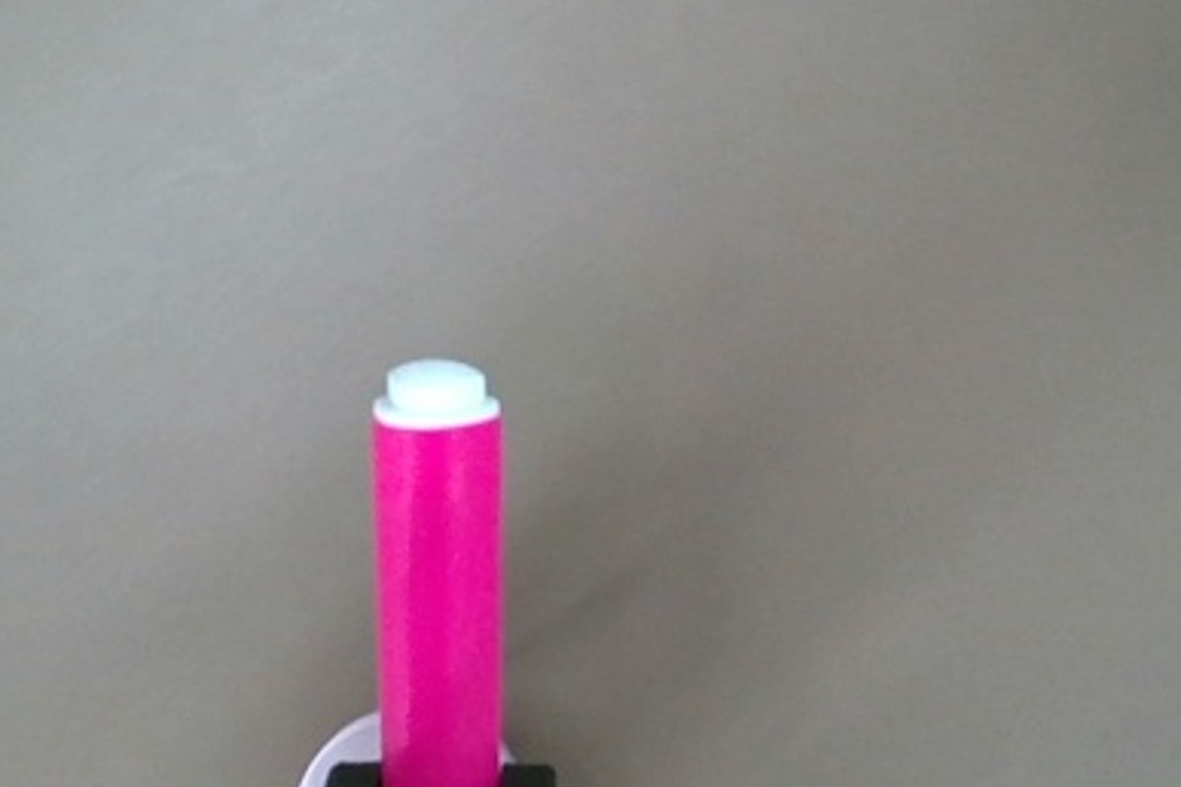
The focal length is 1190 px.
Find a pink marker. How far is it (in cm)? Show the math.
Position in the image: (437, 422)
Edges: (382, 733), (498, 733)
Span in pixels = 498 - 382 = 116 px
True span: about 1.4 cm
Depth = focal length * true span / span in pixels = 1190 * 1.4 / 116 = 14.4 cm
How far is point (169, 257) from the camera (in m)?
0.39
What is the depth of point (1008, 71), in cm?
41.4
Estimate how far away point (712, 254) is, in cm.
41.0
